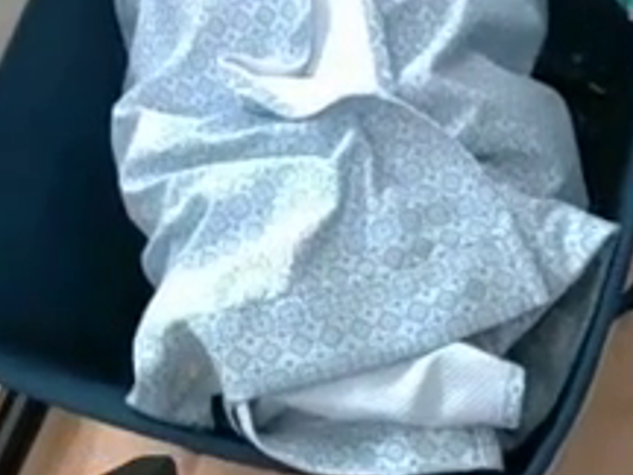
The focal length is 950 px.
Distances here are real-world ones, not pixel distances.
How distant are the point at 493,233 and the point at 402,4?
10.5cm

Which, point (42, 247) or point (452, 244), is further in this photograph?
point (42, 247)

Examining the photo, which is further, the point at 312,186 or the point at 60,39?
the point at 60,39

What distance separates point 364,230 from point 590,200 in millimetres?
125

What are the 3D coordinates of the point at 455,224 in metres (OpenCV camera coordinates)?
(0.051, -0.004, 0.346)

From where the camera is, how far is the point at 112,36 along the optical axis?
0.498 meters

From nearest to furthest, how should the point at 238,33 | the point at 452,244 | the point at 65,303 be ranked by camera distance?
the point at 452,244, the point at 238,33, the point at 65,303

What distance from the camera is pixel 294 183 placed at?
1.197 feet

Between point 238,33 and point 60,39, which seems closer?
point 238,33

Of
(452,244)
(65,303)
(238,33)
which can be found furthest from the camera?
(65,303)

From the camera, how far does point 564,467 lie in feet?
1.395

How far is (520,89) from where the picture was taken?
1.283ft

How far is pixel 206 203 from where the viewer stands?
0.377 meters

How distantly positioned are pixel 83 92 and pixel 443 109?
0.652 ft

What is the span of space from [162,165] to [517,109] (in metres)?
0.144

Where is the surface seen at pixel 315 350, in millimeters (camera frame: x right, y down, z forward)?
(0, 39, 326)

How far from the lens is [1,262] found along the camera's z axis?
44.9cm

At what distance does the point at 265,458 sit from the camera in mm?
336

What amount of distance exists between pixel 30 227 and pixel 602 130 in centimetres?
27.2

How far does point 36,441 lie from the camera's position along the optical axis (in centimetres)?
51.9

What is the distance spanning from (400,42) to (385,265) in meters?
0.099

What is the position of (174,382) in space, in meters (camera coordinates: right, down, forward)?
(-0.052, 0.054, 0.355)

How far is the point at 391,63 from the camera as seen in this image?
386mm
